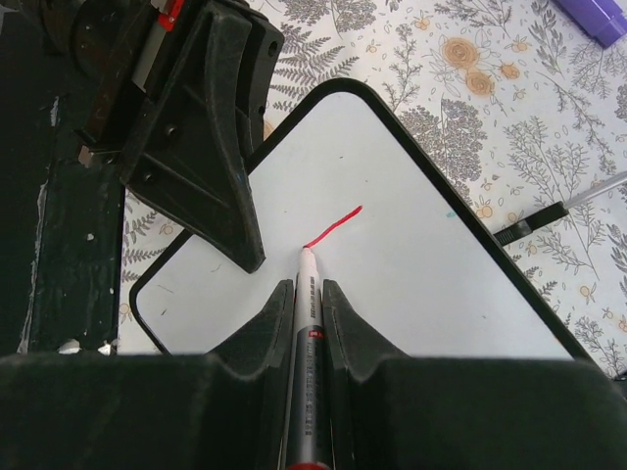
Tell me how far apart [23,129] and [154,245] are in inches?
6.68

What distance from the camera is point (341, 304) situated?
0.117m

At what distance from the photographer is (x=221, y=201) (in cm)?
19.1

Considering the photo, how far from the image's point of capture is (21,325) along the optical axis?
0.300 m

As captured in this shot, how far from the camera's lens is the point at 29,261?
31.4 centimetres

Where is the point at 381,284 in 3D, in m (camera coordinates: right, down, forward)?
(0.032, 0.021, 0.181)

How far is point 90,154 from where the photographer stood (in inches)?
6.86

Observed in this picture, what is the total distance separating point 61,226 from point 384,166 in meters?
0.293

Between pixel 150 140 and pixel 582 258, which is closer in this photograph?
pixel 150 140

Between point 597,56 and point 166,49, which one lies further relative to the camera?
point 597,56

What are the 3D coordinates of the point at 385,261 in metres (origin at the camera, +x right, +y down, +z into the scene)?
(0.033, 0.010, 0.178)

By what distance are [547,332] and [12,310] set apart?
368 mm

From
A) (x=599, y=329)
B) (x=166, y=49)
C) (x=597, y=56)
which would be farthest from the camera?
(x=597, y=56)

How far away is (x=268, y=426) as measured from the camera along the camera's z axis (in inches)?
2.55

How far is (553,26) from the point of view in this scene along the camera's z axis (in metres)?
0.421

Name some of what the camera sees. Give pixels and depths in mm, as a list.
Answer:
- marker (308, 323): 116 mm

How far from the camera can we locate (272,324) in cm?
9.9

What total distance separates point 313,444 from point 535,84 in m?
0.444
